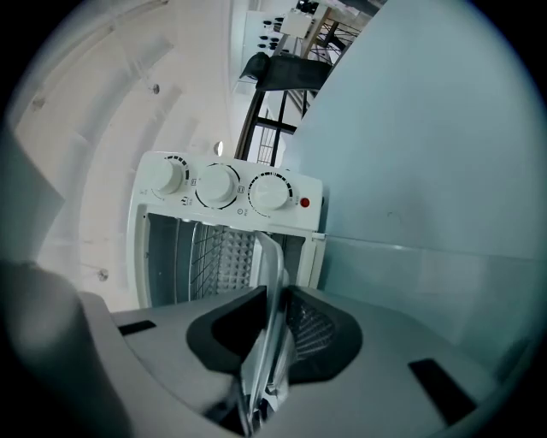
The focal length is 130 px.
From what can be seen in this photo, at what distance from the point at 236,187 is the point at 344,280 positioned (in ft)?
0.511

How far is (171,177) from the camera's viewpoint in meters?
0.114

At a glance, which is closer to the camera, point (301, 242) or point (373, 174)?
point (373, 174)

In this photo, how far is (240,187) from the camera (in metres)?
0.137

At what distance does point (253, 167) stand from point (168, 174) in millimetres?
96

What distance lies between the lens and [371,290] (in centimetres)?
8.9

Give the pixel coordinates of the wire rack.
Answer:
[208, 254]

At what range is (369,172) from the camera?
11.7 cm

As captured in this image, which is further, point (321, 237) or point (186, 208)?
point (321, 237)

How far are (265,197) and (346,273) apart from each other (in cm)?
12.1

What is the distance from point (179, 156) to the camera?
0.402 ft

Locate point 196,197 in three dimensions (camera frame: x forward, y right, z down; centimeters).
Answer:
(12.8, -8.8, -2.9)

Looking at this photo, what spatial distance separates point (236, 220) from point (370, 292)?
14.9 cm

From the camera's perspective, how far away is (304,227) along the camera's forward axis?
158 millimetres

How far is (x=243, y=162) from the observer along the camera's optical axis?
0.459 ft

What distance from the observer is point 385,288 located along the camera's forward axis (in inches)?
2.99

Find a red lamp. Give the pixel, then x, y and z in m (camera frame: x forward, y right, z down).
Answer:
(305, 203), at (0.155, 0.036, -0.024)

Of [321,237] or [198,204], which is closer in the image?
[198,204]

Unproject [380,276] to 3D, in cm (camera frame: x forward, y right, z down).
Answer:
(8.4, 8.5, 4.3)
